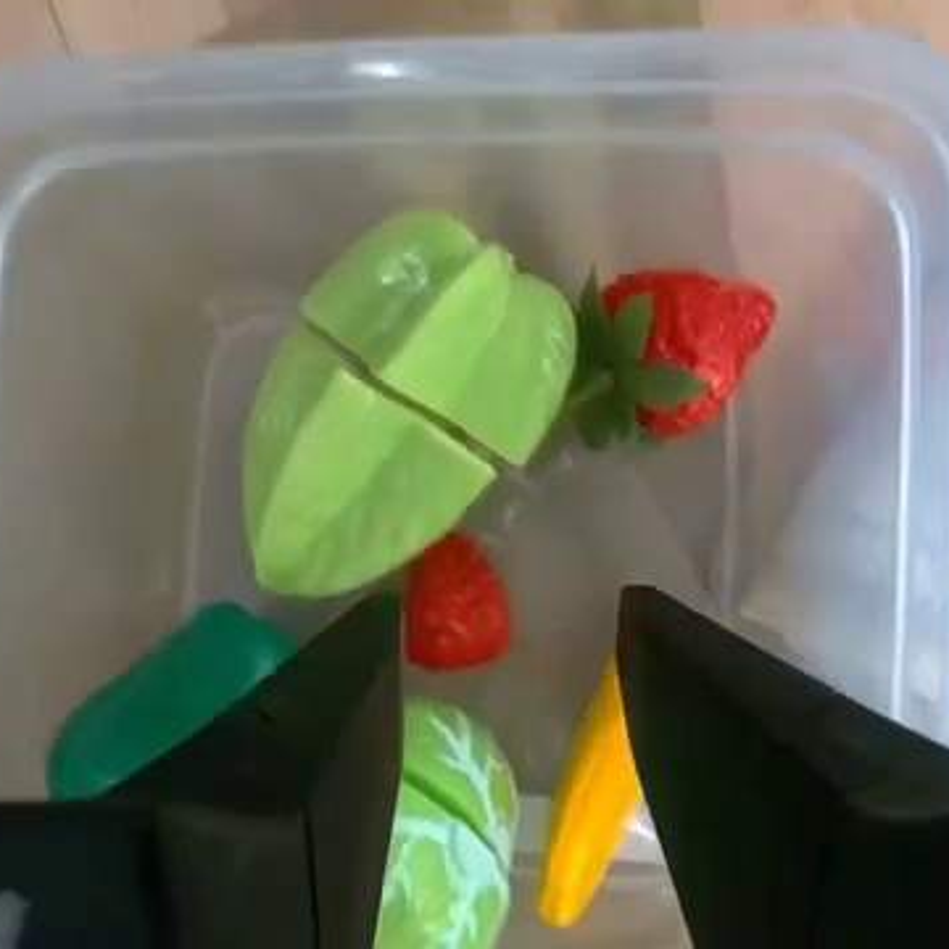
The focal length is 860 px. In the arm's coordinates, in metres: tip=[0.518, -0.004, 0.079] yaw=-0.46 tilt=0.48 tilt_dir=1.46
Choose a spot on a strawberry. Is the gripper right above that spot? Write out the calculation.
Strawberry: pixel (689, 333)
Going straight down, the gripper lands at: (552, 596)
Gap right in the image ~ 0.026 m
Gap up in the image ~ 0.047 m
Image right, in the arm's axes = (cos(yaw), sin(yaw)) = (cos(-0.46), sin(-0.46)) = (0.896, -0.444)
Image up, in the arm's axes = (-sin(yaw), cos(yaw)) = (0.444, 0.896)
Move = gap right * image right + gap up * image up = 0.026 * (0.896, -0.444) + 0.047 * (0.444, 0.896) = (0.044, 0.031) m
Goal = tip + move = (0.518, -0.004) + (0.044, 0.031) = (0.562, 0.027) m
Distance to move = sqrt(0.044**2 + 0.031**2) = 0.054 m
Lined up (within 0.02 m)? 0.054 >= 0.02, so no
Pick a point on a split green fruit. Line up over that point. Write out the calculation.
Split green fruit: pixel (402, 396)
Going straight down, the gripper lands at: (552, 596)
Gap right in the image ~ -0.023 m
Gap up in the image ~ 0.035 m
Image right, in the arm's axes = (cos(yaw), sin(yaw)) = (cos(-0.46), sin(-0.46)) = (0.896, -0.444)
Image up, in the arm's axes = (-sin(yaw), cos(yaw)) = (0.444, 0.896)
Move = gap right * image right + gap up * image up = -0.023 * (0.896, -0.444) + 0.035 * (0.444, 0.896) = (-0.005, 0.042) m
Goal = tip + move = (0.518, -0.004) + (-0.005, 0.042) = (0.513, 0.038) m
Distance to move = sqrt((-0.005)**2 + 0.042**2) = 0.042 m
Lined up already (within 0.02 m)? 0.042 >= 0.02, so no
